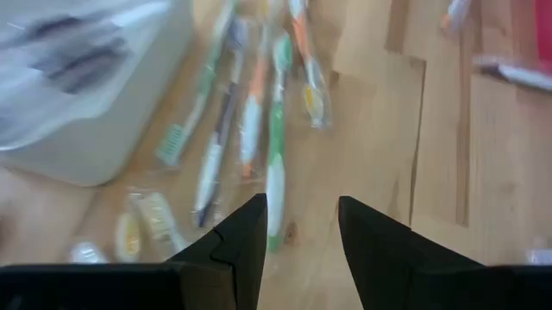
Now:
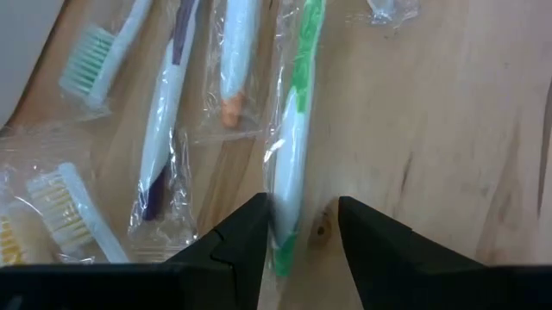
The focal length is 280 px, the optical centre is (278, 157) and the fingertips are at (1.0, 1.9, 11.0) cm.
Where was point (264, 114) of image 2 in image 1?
[264, 170]
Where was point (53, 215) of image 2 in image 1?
[150, 219]
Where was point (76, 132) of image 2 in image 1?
[161, 176]
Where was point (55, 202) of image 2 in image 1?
[152, 212]
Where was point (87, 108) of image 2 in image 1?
[168, 164]
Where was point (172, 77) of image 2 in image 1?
[216, 150]
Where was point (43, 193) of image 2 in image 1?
[146, 207]
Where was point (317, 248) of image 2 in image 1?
[288, 244]
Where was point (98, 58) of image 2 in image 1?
[175, 139]
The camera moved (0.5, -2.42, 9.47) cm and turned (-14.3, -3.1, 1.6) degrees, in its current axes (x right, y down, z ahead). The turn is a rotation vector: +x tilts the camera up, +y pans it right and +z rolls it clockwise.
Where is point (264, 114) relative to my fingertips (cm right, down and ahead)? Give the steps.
In image 1: (264, 170)
Lens distortion: small, but the point shifts too little to triangulate reliably
Estimated depth ≈ 10.9 cm
Right of the camera = (x - centre x) * depth / focal length = (264 - 278) * 10.9 / 280 = -0.5 cm
Down from the camera = (y - centre y) * depth / focal length = (114 - 157) * 10.9 / 280 = -1.7 cm
From the fingertips = (right, down, depth) - fingertips = (-0.5, -1.7, 10.9) - (1.0, 1.9, 11.0) = (-1.5, -3.6, -0.1) cm
If I closed now, would that point be between the fingertips? no
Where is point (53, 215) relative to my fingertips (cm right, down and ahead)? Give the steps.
In image 1: (150, 219)
Lens distortion: small
With the camera's turn undone = (150, 219) rotated by (14.3, 3.1, -1.6) degrees = (172, 151)
Disparity in x = 172 - 53 = 119 px
Pixels from centre = 172 - 278 = -106 px
Depth = (focal length * move right - pixels from centre * move ahead) / disparity = (280 * 0.5 - (-106) * 9.47) / 119 = (140 - (-1003.82)) / 119 = 1143.82 / 119 = 9.6 cm
Right of the camera = (x - centre x) * depth / focal length = (53 - 278) * 9.6 / 280 = -7.7 cm
Down from the camera = (y - centre y) * depth / focal length = (215 - 157) * 9.6 / 280 = 2.0 cm
From the fingertips = (right, down, depth) - fingertips = (-7.7, 2.0, 9.6) - (1.0, 1.9, 11.0) = (-8.7, 0.1, -1.4) cm
If I closed now, would that point be between the fingertips? no
